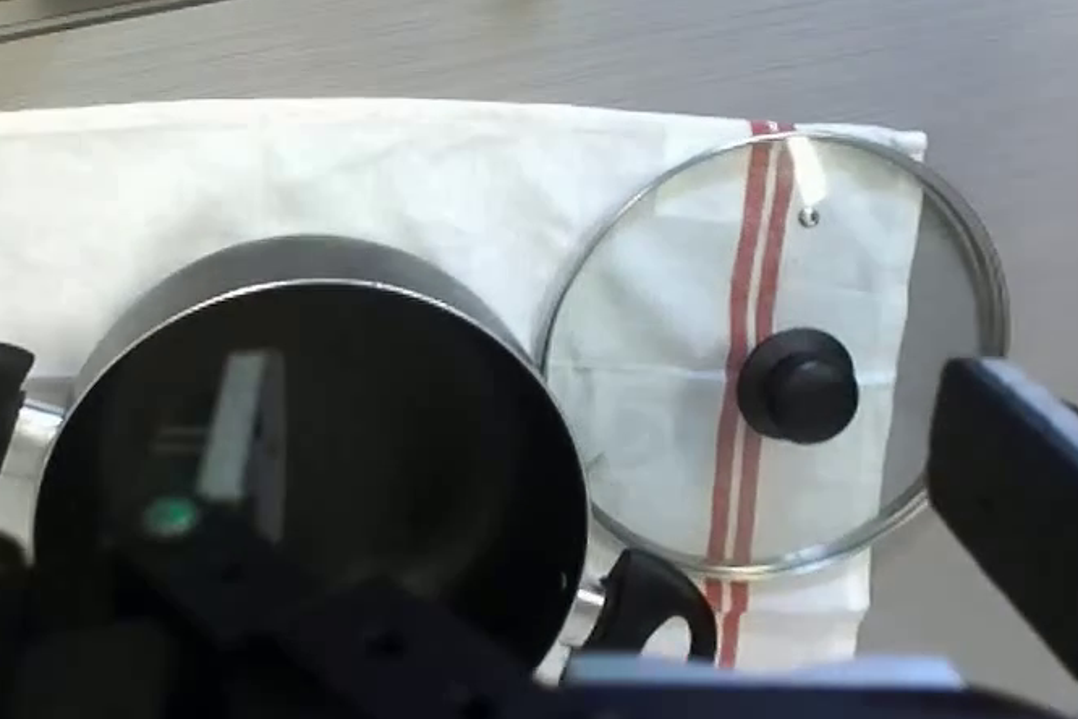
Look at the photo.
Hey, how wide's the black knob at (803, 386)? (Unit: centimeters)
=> 6.2 cm
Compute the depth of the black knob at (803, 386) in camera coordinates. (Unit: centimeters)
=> 61.4 cm
